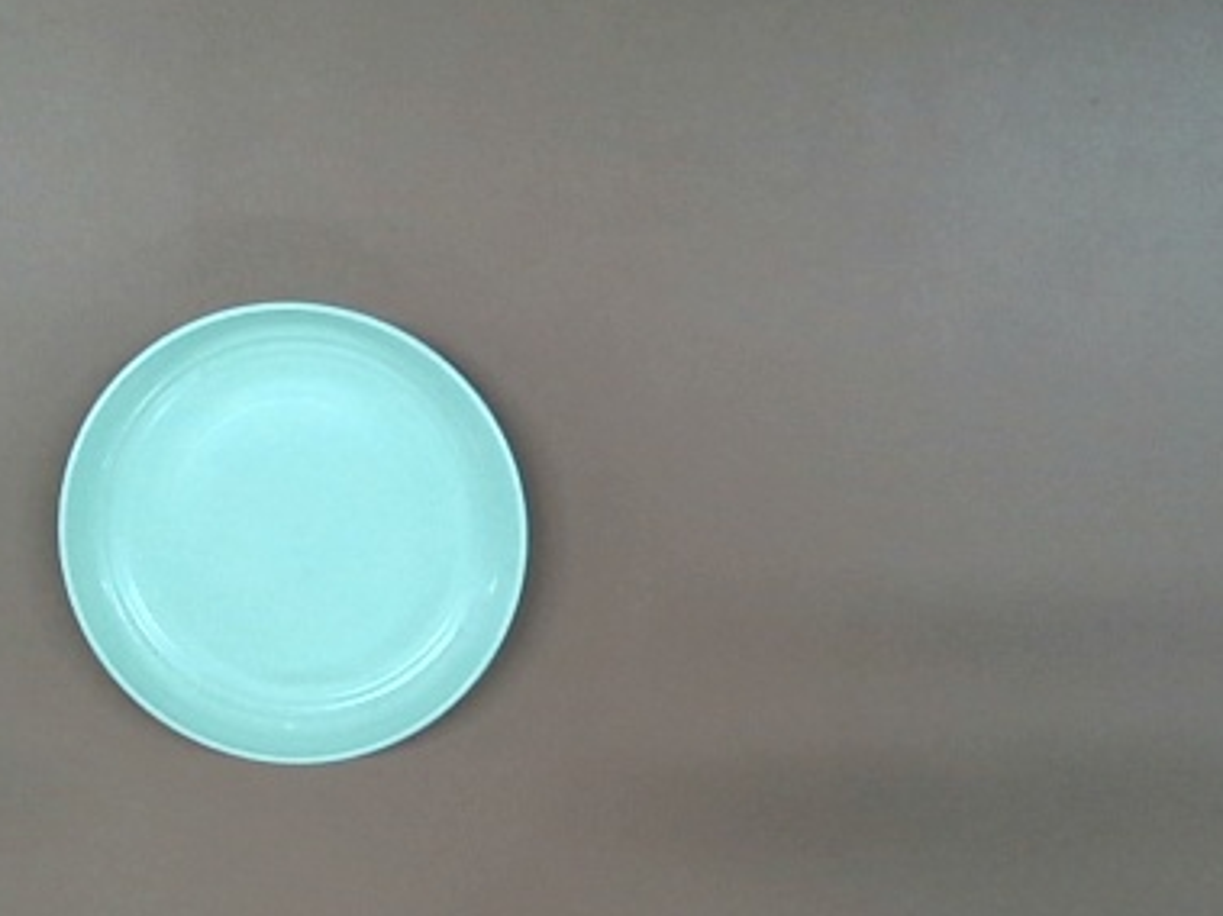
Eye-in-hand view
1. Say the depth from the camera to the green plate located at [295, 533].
about 0.549m
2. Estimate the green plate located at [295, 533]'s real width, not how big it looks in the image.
about 0.199m
